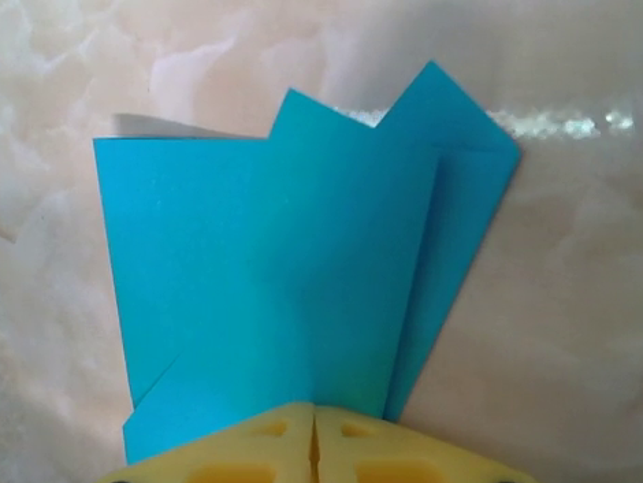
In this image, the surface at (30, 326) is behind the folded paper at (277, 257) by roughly 5.8 centimetres.
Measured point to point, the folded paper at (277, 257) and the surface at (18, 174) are 8.3 centimetres apart.
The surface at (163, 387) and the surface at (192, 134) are 5.6 centimetres apart.
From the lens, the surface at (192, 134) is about 9.5 centimetres away.
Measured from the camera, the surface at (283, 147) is 8.4 centimetres away.
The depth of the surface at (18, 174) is 13.2 centimetres.
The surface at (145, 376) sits 11.9 centimetres from the camera.
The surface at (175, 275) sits 10.5 centimetres from the camera.
